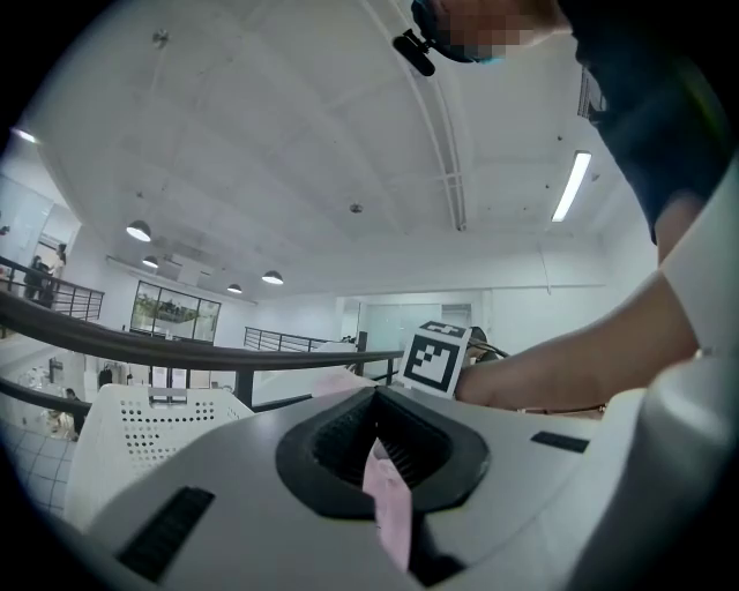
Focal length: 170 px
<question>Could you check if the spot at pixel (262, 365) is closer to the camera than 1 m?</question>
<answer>Yes.</answer>
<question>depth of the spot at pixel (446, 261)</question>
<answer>About 3.21 m from the camera.</answer>
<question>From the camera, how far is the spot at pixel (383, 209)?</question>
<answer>The camera is 3.10 m from the spot at pixel (383, 209).</answer>
